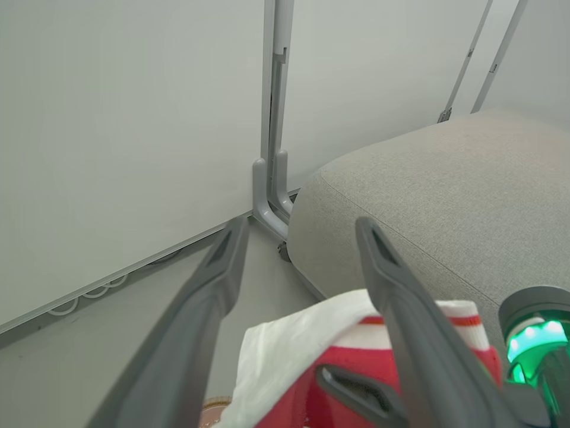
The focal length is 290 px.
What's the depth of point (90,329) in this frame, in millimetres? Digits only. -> 650
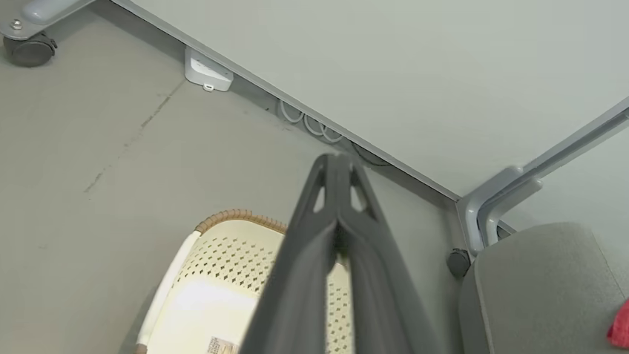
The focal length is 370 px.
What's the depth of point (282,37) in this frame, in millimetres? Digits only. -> 671
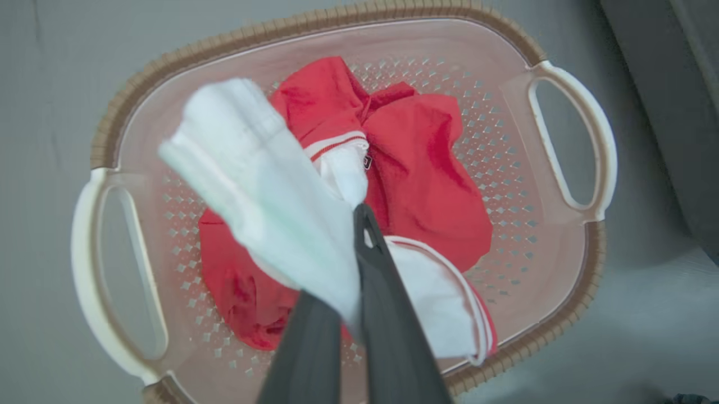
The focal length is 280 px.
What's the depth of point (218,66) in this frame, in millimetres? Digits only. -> 170
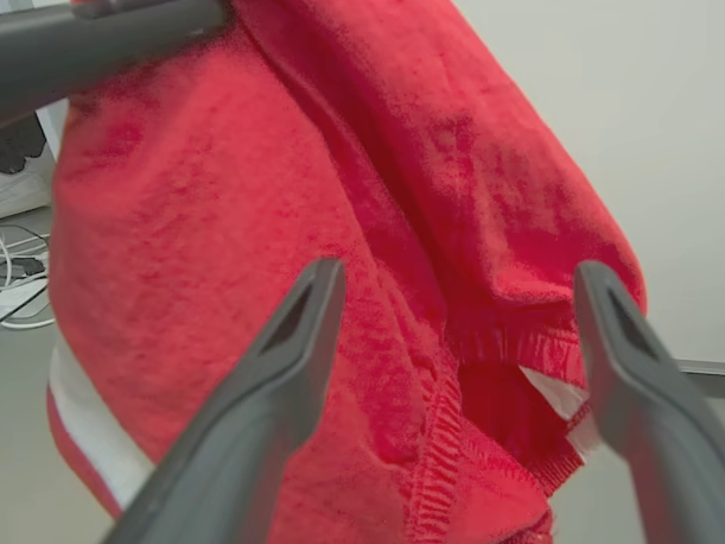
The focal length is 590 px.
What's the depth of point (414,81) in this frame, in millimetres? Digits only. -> 130
